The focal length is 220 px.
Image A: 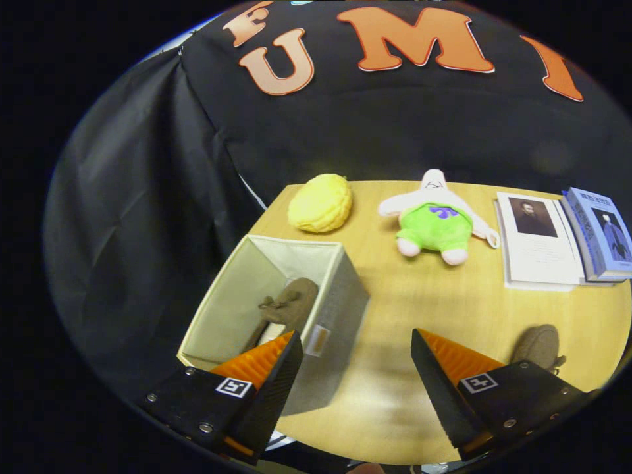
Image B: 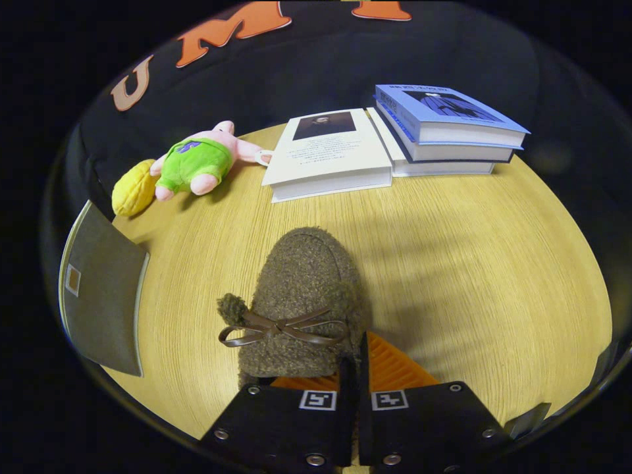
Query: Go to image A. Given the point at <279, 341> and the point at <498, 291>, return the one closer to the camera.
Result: point at <279, 341>
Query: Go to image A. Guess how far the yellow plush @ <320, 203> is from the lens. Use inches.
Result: 18.4
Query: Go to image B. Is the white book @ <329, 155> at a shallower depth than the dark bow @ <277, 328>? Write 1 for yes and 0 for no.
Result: 0
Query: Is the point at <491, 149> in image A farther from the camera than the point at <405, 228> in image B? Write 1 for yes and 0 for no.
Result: 1
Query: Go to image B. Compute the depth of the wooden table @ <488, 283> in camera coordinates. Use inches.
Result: 6.2
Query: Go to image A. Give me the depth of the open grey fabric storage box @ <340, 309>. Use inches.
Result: 10.1
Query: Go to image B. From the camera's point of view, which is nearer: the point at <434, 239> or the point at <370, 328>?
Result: point at <370, 328>
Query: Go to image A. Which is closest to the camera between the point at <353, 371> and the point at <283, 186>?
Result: point at <353, 371>
